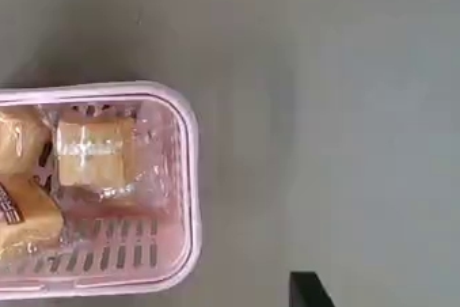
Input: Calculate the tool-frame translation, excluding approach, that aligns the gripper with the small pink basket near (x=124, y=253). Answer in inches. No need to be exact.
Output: 2 left and 6 down
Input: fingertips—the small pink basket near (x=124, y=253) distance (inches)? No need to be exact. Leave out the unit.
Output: 17
